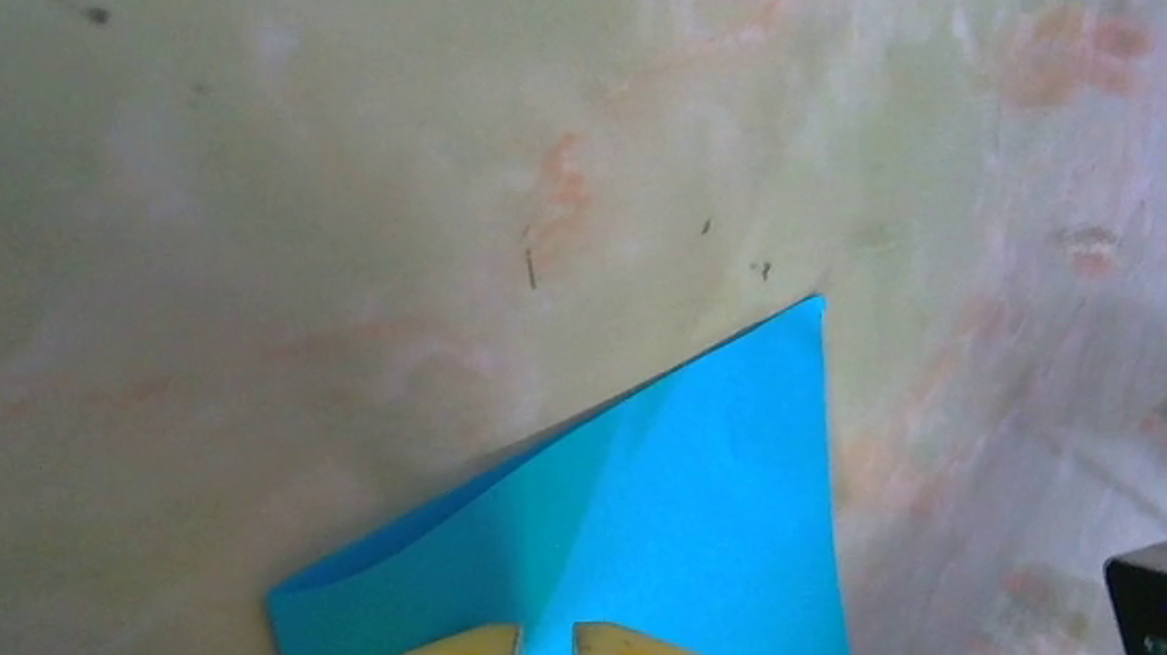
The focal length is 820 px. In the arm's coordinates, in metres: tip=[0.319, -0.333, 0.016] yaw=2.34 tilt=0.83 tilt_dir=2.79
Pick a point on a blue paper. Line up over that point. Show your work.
Blue paper: at (672, 516)
Where the gripper would land: (536, 605)
Error right in the image ≈ 0.026 m
Error up in the image ≈ 0.004 m
Image right, in the arm's axes = (cos(yaw), sin(yaw)) = (cos(2.34), sin(2.34)) = (-0.696, 0.718)
Image up, in the arm's axes = (-sin(yaw), cos(yaw)) = (-0.718, -0.696)
Move = error right * image right + error up * image up = 0.026 * (-0.696, 0.718) + 0.004 * (-0.718, -0.696) = (-0.021, 0.016) m
New position = tip + move = (0.319, -0.333) + (-0.021, 0.016) = (0.298, -0.317) m
Distance to move = sqrt((-0.021)^2 + 0.016^2) = 0.026 m
Lined up to begin with (within 0.02 m)? 0.026 >= 0.02, so no
